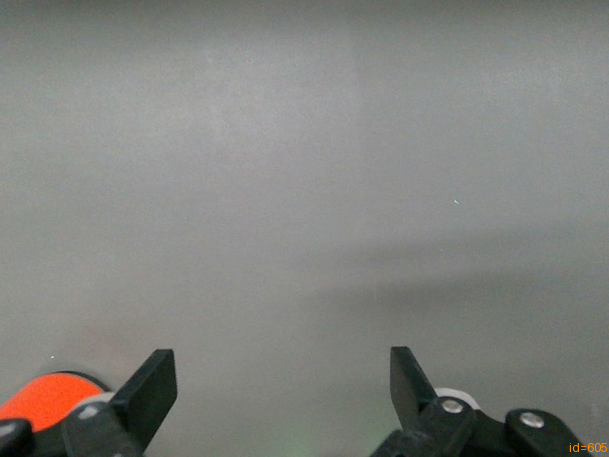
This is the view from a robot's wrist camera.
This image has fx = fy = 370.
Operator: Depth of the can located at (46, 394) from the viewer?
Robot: around 59cm
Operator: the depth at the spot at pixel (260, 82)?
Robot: around 54cm
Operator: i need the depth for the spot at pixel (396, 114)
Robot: around 54cm
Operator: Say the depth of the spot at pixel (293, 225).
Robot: around 58cm
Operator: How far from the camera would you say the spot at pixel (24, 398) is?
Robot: around 58cm
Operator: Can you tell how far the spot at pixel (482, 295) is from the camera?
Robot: around 59cm
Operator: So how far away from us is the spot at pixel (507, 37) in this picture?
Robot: around 52cm
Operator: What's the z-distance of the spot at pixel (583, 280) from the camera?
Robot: around 58cm
